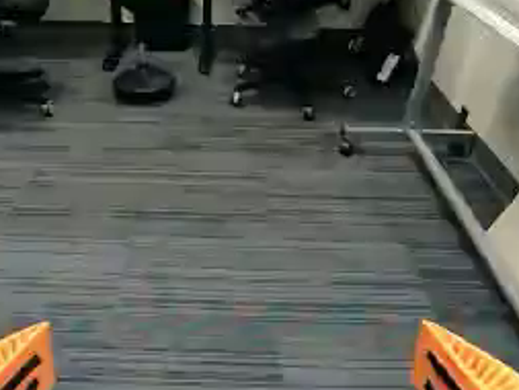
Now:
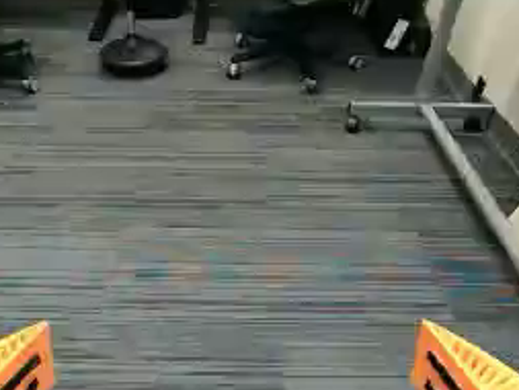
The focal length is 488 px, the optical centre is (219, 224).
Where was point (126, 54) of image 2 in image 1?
[137, 82]
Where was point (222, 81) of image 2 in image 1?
[226, 107]
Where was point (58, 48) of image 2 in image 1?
[74, 76]
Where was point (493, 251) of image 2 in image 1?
[473, 261]
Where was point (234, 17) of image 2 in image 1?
[238, 50]
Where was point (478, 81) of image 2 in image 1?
[462, 110]
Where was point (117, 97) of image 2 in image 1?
[129, 121]
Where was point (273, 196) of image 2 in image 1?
[273, 210]
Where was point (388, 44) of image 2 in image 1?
[380, 76]
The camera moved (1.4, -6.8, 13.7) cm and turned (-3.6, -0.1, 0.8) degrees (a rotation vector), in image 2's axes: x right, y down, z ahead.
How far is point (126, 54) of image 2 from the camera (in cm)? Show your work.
Same point in image 1: (137, 82)
Lens distortion: small
With the camera's turn undone = (137, 82) rotated by (3.6, 0.1, -0.8) degrees = (134, 49)
Disparity in x = 134 - 126 = 8 px, too small to triangulate
Estimated depth ≈ 226.2 cm
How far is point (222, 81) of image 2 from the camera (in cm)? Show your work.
Same point in image 1: (226, 107)
Lens distortion: small
With the camera's turn undone = (226, 107) rotated by (3.6, 0.1, -0.8) degrees = (225, 74)
Disparity in y = 74 - 81 = -7 px, too small to triangulate
Estimated depth ≈ 225.0 cm
